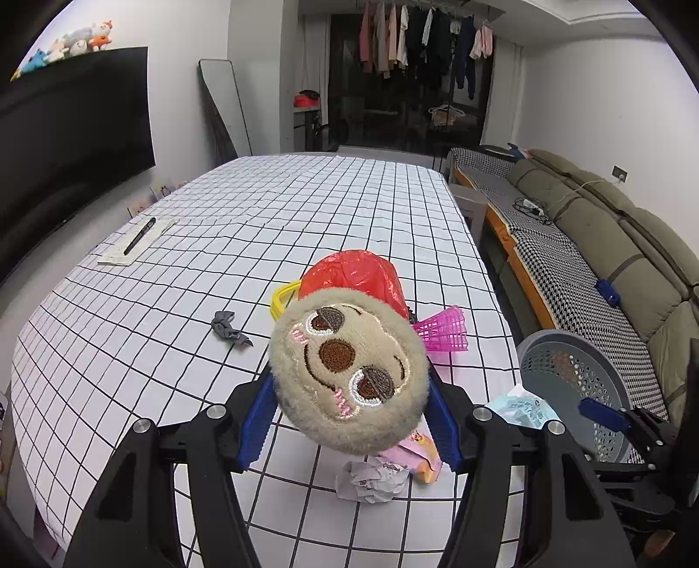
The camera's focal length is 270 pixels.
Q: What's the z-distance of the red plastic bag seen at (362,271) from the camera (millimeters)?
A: Approximately 204 millimeters.
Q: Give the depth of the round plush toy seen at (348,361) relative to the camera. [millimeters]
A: Somewhere near 95 millimeters.
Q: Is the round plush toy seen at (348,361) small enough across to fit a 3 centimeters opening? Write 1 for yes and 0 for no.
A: 0
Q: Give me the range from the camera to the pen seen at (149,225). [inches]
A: Approximately 19 inches.
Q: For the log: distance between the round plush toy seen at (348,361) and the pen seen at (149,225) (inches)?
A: Close to 24 inches.
